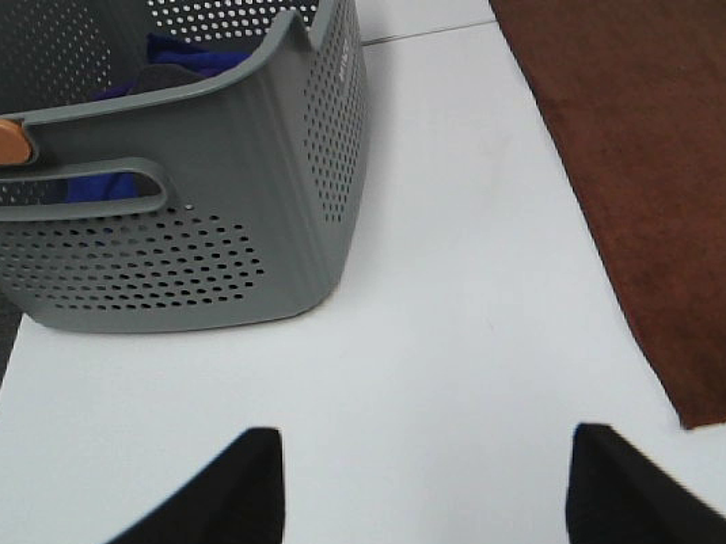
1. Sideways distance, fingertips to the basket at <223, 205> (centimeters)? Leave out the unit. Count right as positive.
-11.0
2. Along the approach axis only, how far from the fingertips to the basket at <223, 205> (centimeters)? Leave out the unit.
27.6
